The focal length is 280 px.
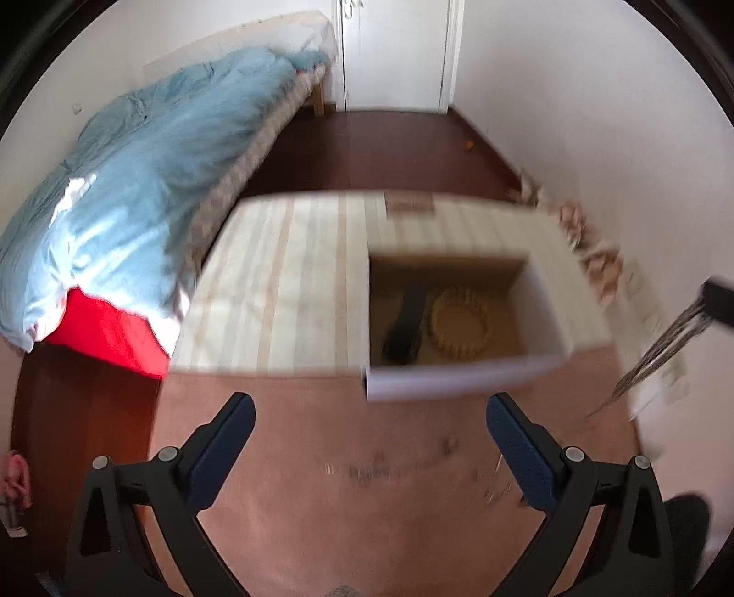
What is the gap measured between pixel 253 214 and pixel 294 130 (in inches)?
68.16

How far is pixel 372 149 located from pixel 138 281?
1.502 metres

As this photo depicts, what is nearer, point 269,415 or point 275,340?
point 269,415

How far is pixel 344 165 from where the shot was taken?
1.325 m

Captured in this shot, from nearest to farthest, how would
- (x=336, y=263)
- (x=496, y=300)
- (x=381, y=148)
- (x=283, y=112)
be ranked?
(x=496, y=300) < (x=336, y=263) < (x=283, y=112) < (x=381, y=148)

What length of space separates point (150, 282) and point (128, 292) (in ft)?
0.123

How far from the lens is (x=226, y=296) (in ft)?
1.041

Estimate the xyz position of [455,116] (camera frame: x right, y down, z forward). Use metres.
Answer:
(0.700, -1.582, 1.812)

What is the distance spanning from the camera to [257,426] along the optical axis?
236 millimetres

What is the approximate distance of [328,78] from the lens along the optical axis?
5.363 ft

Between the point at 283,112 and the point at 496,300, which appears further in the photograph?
the point at 283,112

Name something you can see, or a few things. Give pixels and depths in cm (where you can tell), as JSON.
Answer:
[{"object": "wooden bead bracelet", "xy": [459, 324]}, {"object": "black band", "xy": [406, 322]}, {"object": "brown mat", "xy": [298, 459], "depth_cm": 22.1}, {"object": "open cardboard box", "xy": [464, 381], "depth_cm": 22.1}, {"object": "blue duvet", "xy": [138, 207], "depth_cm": 26.4}]

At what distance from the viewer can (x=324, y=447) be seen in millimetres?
229

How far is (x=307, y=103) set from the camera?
1.776m

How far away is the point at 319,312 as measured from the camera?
12.02 inches

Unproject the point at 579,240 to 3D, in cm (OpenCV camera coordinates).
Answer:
(63.7, -21.6, 65.8)

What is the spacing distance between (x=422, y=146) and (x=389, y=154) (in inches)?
9.94

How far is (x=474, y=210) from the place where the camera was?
0.410 meters
